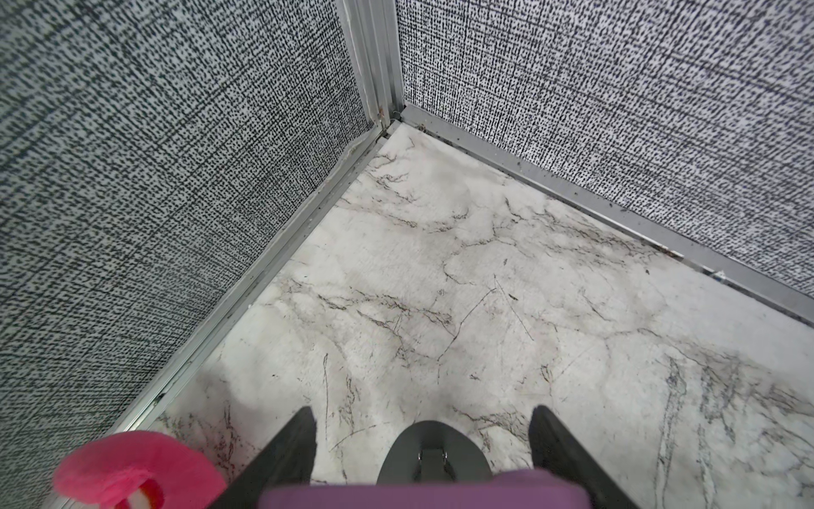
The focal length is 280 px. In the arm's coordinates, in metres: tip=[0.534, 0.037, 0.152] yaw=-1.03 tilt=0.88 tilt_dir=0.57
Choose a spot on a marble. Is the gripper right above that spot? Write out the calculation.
Marble: pixel (459, 304)
Going straight down, the gripper lands at: (424, 406)
Error right in the image ≈ 0.033 m
Error up in the image ≈ 0.077 m
Image right, in the arm's axes = (cos(yaw), sin(yaw)) = (cos(-1.03), sin(-1.03)) = (0.515, -0.857)
Image up, in the arm's axes = (-sin(yaw), cos(yaw)) = (0.857, 0.515)
Move = error right × image right + error up × image up = 0.033 × (0.515, -0.857) + 0.077 × (0.857, 0.515) = (0.083, 0.011) m
Goal = tip + move = (0.534, 0.037) + (0.083, 0.011) = (0.617, 0.048) m
Length of the move = √(0.083² + 0.011²) = 0.084 m
Lined up (within 0.02 m)? 0.084 ≥ 0.02, so no
